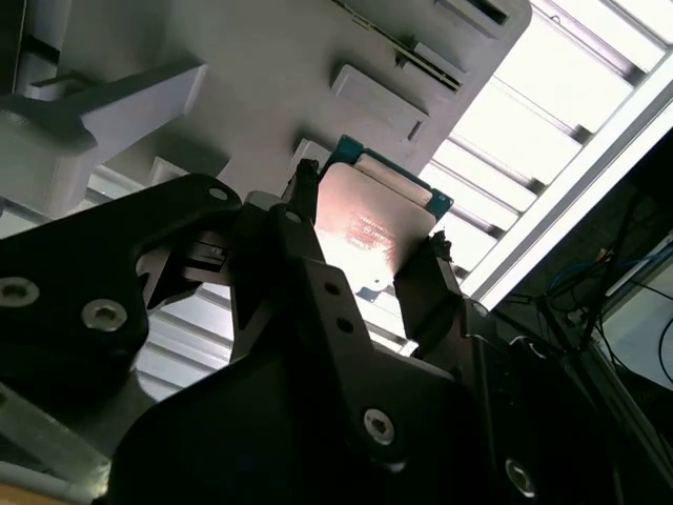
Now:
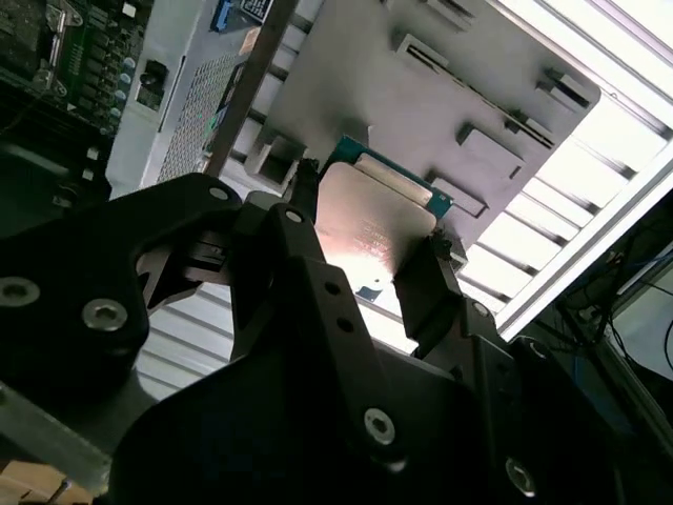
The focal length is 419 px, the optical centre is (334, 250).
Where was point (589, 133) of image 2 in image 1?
[523, 75]
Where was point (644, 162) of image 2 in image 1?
[602, 120]
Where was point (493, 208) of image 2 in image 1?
hidden
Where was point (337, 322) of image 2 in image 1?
on the gripper
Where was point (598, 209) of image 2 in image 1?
[545, 186]
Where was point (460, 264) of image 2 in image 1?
hidden
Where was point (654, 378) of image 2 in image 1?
[649, 386]
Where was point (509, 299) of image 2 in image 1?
hidden
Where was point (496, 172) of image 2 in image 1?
[395, 132]
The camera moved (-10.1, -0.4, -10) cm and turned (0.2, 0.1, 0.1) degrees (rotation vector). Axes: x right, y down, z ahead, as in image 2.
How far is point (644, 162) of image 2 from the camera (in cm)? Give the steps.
Match in image 1: (602, 120)
Lens distortion: small
Without the rotation = (602, 120) rotated by (-0.2, -0.1, -0.1) degrees = (600, 121)
Disparity in x = 600 - 644 = -44 px
Pixels from centre = 600 - 334 = 266 px
Depth = (focal length · move right - pixels from centre · move ahead) / disparity = (419 · (-10.1) - 266 · (-10)) / (-44) = (-4231.9 - (-2660)) / (-44) = -1571.9 / (-44) = 35.7 cm
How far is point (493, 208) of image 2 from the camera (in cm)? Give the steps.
Match in image 1: hidden, so can't triangulate
Depth by eye ≈ 37.2 cm
